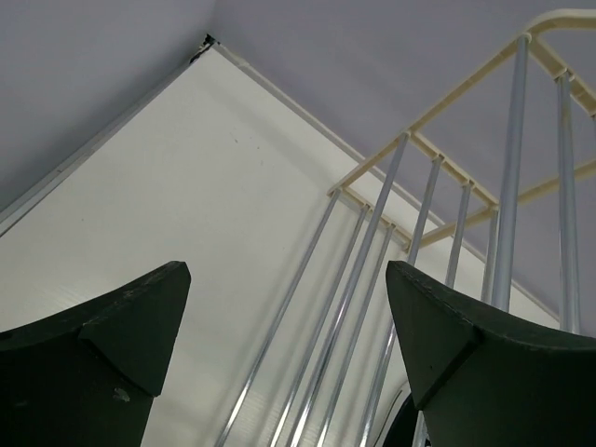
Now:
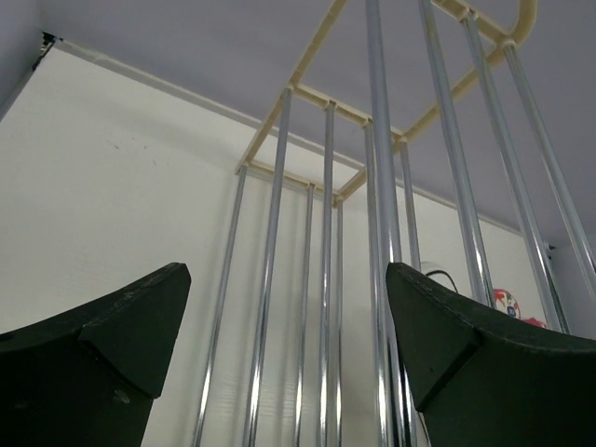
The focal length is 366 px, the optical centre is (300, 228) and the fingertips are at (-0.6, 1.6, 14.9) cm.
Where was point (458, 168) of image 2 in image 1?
[569, 240]
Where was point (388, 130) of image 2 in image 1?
[515, 192]
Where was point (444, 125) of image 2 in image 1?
[562, 201]
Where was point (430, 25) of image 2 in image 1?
[565, 113]
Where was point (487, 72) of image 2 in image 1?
out of view
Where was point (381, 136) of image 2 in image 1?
[509, 195]
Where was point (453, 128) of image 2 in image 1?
[569, 206]
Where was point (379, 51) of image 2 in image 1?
[519, 123]
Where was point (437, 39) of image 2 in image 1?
[570, 126]
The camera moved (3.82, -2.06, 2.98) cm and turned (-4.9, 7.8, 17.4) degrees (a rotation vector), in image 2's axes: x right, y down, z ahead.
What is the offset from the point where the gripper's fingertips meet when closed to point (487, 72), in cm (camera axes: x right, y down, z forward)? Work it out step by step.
In image 1: out of view, so can't triangulate
Estimated depth ≈ 30.3 cm
Right of the camera ≈ 15.7 cm
Down from the camera ≈ -13.1 cm
From the fingertips = (right, down, depth) − fingertips = (15.7, -13.1, 30.3) − (-0.6, 1.6, 14.9) = (16.3, -14.7, 15.4) cm
Between the fingers? no
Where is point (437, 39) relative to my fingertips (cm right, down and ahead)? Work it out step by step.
In image 1: (570, 126)
Lens distortion: too large to triangulate
Estimated depth ≈ 28.6 cm
Right of the camera ≈ 10.8 cm
Down from the camera ≈ -15.0 cm
From the fingertips = (right, down, depth) − fingertips = (10.8, -15.0, 28.6) − (-0.6, 1.6, 14.9) = (11.4, -16.6, 13.7) cm
Between the fingers? no
